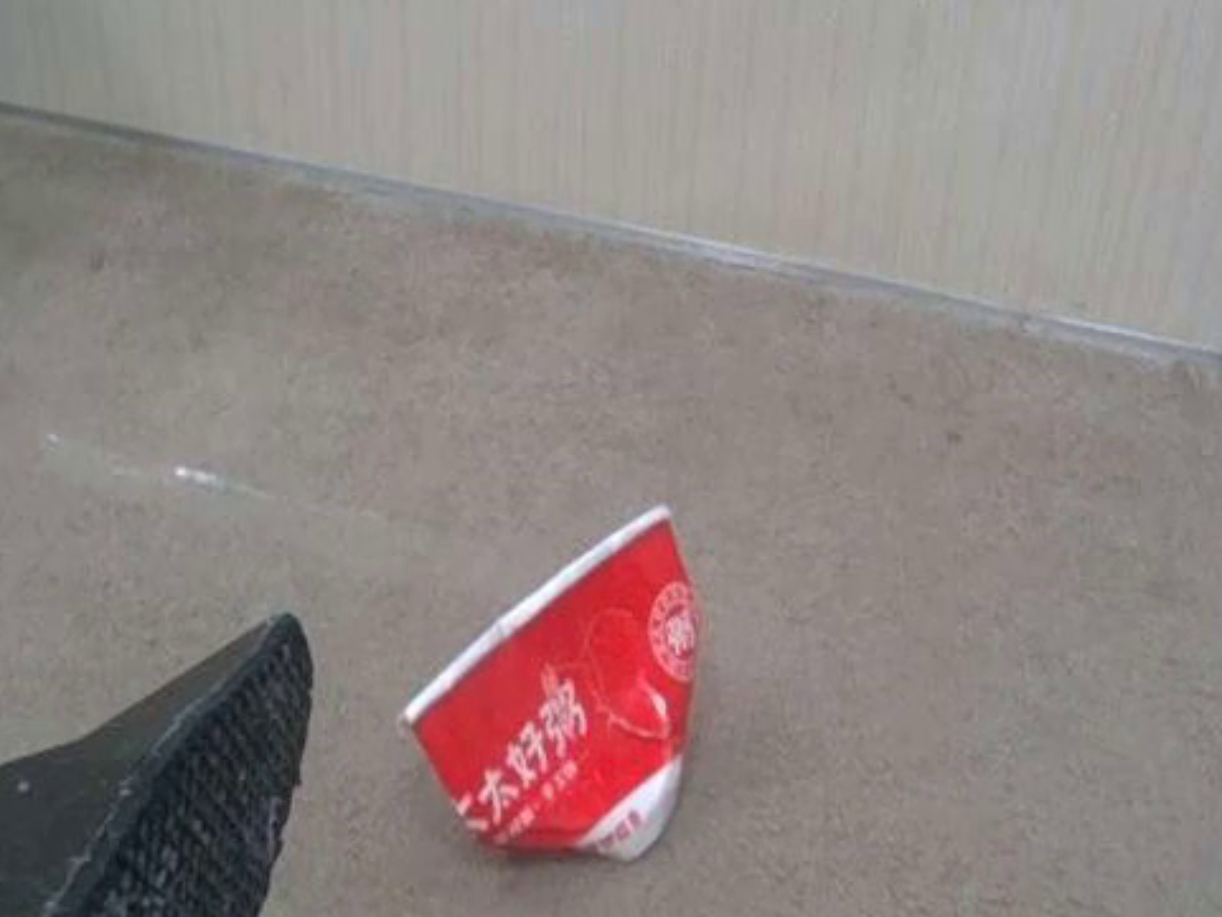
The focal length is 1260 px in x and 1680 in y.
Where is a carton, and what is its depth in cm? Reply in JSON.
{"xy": [572, 709], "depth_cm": 58.2}
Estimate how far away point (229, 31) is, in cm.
110.6
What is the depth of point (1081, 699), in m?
0.689
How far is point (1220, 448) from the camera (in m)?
0.930
